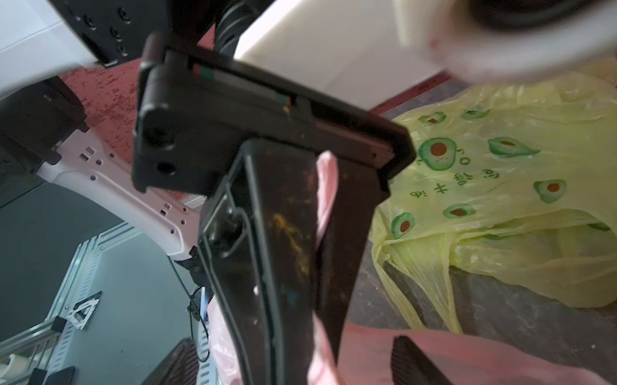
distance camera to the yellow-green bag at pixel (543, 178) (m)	0.39
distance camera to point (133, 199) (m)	0.33
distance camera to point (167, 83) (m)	0.07
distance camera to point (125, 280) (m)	0.63
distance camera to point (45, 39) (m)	0.16
